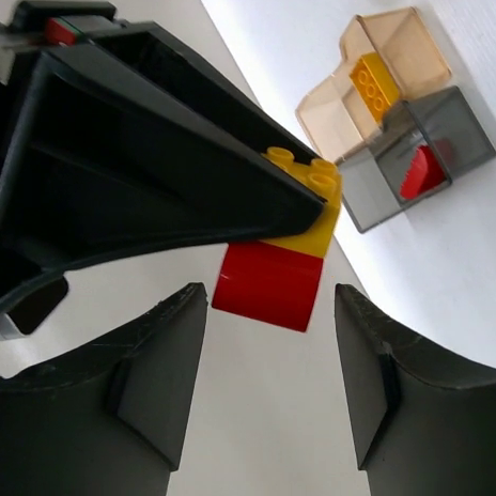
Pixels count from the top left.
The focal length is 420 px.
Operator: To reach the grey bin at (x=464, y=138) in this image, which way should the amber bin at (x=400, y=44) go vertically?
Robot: Down
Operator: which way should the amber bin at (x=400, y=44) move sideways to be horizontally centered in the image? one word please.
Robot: Left
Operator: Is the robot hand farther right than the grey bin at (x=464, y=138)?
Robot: No
